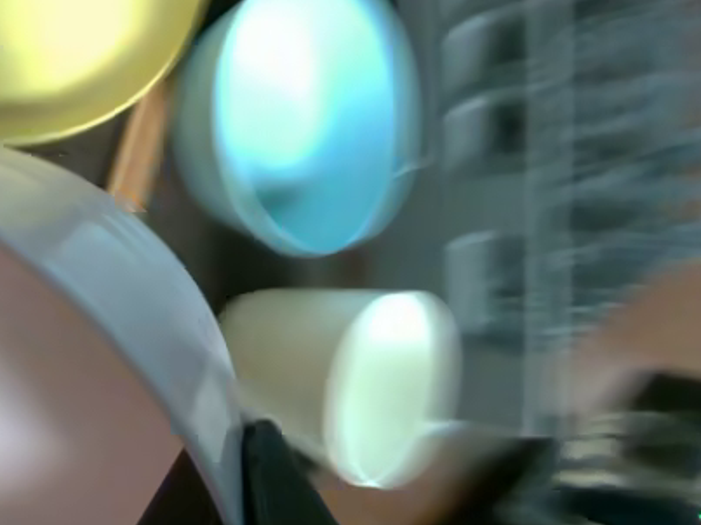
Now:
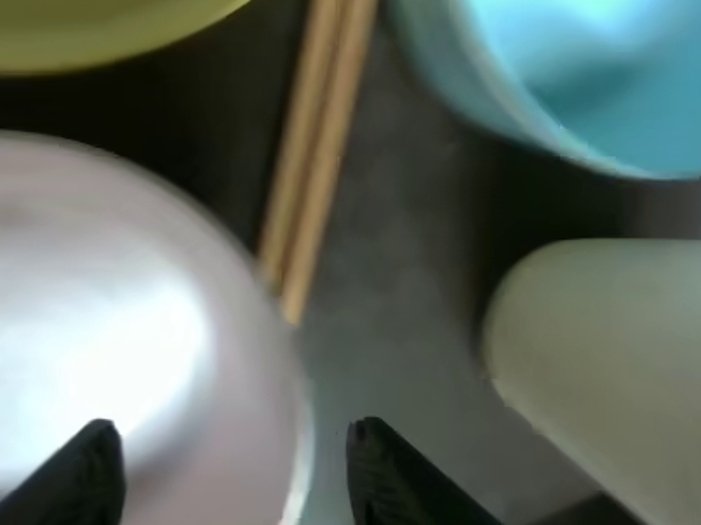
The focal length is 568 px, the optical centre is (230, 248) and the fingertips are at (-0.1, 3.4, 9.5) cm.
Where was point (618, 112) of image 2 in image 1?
[298, 214]
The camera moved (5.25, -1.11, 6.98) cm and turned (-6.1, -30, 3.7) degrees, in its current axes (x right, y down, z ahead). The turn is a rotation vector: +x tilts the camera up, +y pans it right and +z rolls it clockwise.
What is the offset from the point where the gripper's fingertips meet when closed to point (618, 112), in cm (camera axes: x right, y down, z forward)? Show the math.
Match in image 1: (298, 214)
Lens distortion: too large to triangulate
Estimated depth ~ 14.9 cm
Right of the camera = (x - centre x) * depth / focal length = (618 - 230) * 14.9 / 568 = 10.2 cm
Down from the camera = (y - centre y) * depth / focal length = (112 - 248) * 14.9 / 568 = -3.6 cm
From the fingertips = (right, down, depth) - fingertips = (10.2, -3.6, 14.9) - (-0.1, 3.4, 9.5) = (10.3, -7.0, 5.4) cm
Between the fingers? no
